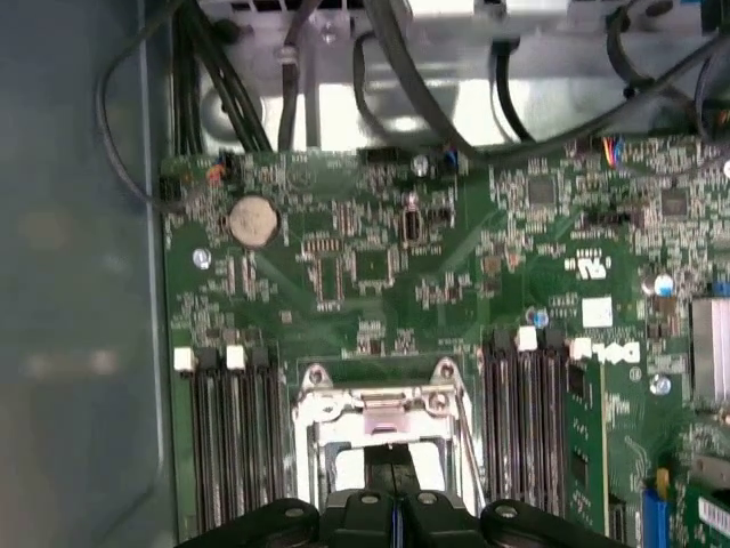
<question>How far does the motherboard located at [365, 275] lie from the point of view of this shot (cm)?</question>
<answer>Approximately 19.3 cm.</answer>
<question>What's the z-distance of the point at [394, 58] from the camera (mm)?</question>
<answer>Approximately 129 mm.</answer>
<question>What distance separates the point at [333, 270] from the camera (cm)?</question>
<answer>Approximately 19.3 cm.</answer>
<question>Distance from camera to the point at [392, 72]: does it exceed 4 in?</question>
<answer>Yep.</answer>
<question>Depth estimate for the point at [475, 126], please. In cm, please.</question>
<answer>Approximately 20.4 cm.</answer>
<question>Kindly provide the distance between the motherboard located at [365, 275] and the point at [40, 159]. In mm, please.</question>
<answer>Approximately 118 mm.</answer>
